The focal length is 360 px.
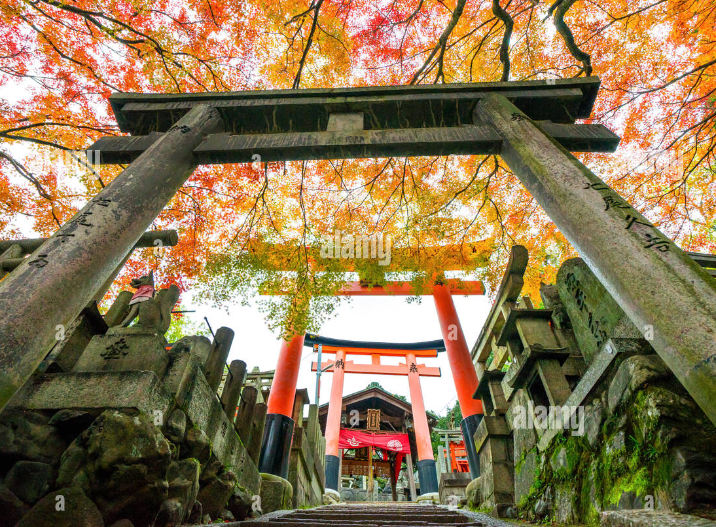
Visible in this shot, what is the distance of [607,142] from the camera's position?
14.2 ft

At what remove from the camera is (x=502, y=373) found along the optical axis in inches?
257

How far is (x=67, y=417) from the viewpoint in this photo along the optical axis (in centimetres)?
288

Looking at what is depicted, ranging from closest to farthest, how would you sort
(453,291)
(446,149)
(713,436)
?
(713,436), (446,149), (453,291)

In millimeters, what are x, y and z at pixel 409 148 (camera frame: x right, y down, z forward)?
(622, -1383, 4370)

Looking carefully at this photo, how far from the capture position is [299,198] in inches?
308

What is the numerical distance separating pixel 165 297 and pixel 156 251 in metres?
4.93

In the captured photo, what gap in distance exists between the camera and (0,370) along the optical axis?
204cm

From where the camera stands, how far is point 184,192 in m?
8.58

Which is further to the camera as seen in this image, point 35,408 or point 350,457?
point 350,457

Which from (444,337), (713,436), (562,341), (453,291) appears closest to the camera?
(713,436)

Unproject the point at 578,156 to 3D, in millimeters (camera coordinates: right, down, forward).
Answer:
(5842, -2814, 9572)

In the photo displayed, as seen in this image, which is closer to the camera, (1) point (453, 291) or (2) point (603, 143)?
(2) point (603, 143)

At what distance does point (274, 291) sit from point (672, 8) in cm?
958

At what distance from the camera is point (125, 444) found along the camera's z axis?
2.59m

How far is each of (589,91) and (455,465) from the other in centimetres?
2103

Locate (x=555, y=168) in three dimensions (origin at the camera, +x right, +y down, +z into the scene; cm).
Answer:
(191, -91, 349)

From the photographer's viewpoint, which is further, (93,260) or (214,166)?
(214,166)

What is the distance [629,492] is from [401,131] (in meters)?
4.13

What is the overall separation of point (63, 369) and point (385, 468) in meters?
23.4

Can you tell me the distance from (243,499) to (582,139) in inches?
247

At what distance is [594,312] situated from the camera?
422cm

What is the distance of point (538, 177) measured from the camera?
3.57 metres
